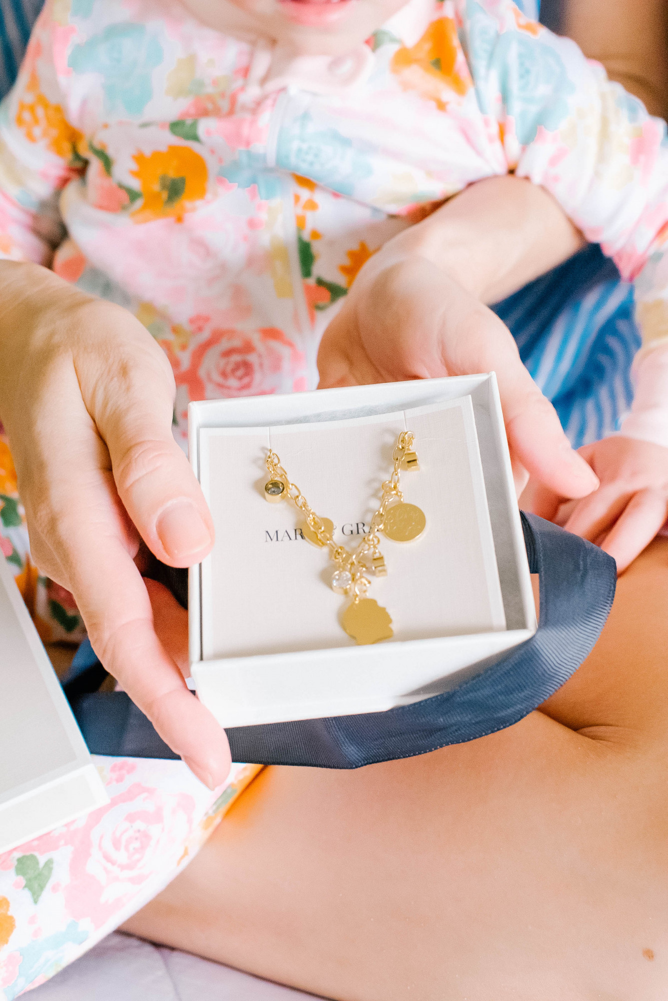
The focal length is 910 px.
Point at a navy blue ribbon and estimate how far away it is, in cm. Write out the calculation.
Location: (425, 717)
Edge pixels: (93, 749), (605, 617)
Size in the image = sqrt((605 - 93)**2 + (749 - 617)**2) = 529 px
Real size ~ 15.5 cm
Distance = focal length * real size / size in the image = 910 * 15.5 / 529 = 26.7 cm
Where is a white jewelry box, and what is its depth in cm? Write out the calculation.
Location: (342, 478)
Edge pixels: (198, 691), (498, 412)
Size in the image = sqrt((498 - 198)**2 + (691 - 412)**2) = 410 px
Real size ~ 11.1 cm
Distance = focal length * real size / size in the image = 910 * 11.1 / 410 = 24.6 cm
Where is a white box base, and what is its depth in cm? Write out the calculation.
Location: (384, 659)
Edge pixels: (285, 719), (465, 377)
Size in the image = sqrt((465 - 285)**2 + (719 - 377)**2) = 386 px
Real size ~ 10.3 cm
Distance = focal length * real size / size in the image = 910 * 10.3 / 386 = 24.3 cm
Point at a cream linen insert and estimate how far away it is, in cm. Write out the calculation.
Location: (347, 492)
Edge pixels: (206, 558), (485, 507)
Size in the image = sqrt((485 - 206)**2 + (558 - 507)**2) = 284 px
Real size ~ 7.8 cm
Distance = focal length * real size / size in the image = 910 * 7.8 / 284 = 25.0 cm
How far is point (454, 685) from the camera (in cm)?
24.5
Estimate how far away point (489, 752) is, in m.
0.307
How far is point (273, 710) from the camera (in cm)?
24.3
